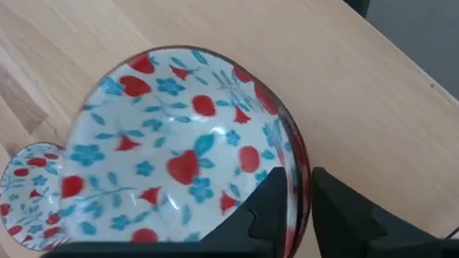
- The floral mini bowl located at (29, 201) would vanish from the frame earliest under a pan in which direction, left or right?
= right
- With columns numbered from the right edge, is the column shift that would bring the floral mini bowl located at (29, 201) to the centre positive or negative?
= negative
